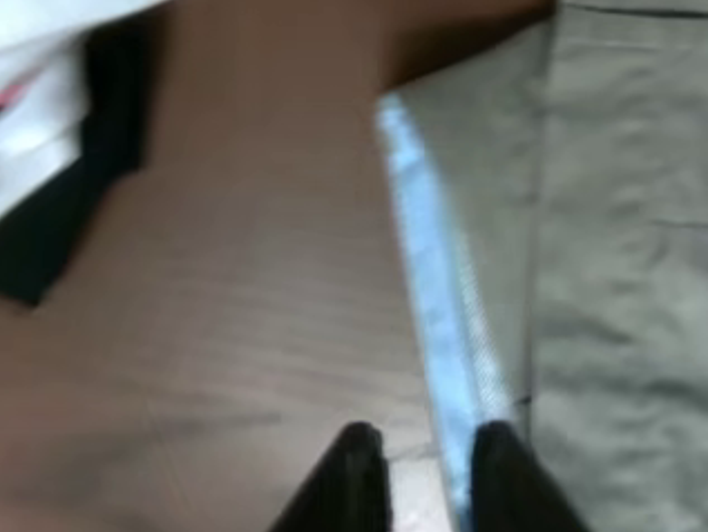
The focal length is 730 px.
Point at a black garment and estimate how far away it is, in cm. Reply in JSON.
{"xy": [25, 249], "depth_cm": 22.0}
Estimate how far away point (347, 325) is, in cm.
25.8
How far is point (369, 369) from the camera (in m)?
0.260
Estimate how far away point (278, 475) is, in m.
0.265
